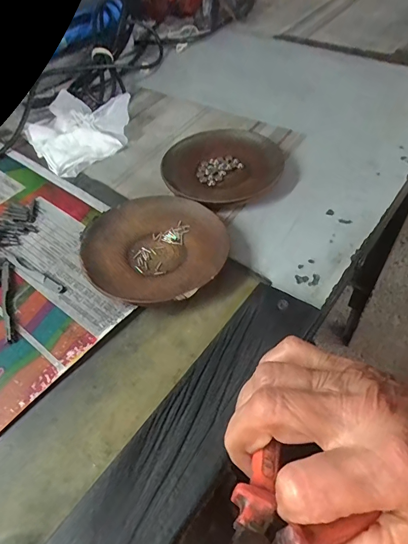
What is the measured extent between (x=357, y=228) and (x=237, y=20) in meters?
0.500

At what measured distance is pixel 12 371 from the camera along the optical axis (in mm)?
264

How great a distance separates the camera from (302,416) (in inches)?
6.36

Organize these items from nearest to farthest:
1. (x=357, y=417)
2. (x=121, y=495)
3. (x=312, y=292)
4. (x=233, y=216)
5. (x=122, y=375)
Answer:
1. (x=357, y=417)
2. (x=121, y=495)
3. (x=122, y=375)
4. (x=312, y=292)
5. (x=233, y=216)

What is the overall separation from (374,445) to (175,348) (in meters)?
0.148

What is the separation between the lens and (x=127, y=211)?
0.342 m

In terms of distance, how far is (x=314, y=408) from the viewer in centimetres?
16.3

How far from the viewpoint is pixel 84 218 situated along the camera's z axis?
358 millimetres

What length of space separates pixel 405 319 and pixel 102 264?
3.101ft

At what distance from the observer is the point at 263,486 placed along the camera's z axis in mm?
163

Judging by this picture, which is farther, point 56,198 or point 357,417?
point 56,198

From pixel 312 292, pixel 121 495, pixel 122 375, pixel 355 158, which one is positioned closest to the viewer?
pixel 121 495

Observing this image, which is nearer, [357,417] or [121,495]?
[357,417]

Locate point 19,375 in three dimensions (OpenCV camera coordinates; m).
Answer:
(-0.124, 0.069, 0.261)

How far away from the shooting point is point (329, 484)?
0.470ft

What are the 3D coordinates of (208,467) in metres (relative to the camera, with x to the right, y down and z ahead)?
(0.003, 0.106, 0.211)

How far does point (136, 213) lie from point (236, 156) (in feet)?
0.403

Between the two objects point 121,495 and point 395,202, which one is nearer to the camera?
point 121,495

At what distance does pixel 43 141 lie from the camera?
1.420ft

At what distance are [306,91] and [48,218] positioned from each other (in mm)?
349

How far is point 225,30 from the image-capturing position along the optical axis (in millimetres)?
637

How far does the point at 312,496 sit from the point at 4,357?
8.75 inches

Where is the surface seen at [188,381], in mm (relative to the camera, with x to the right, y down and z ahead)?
(-10, 68, 242)
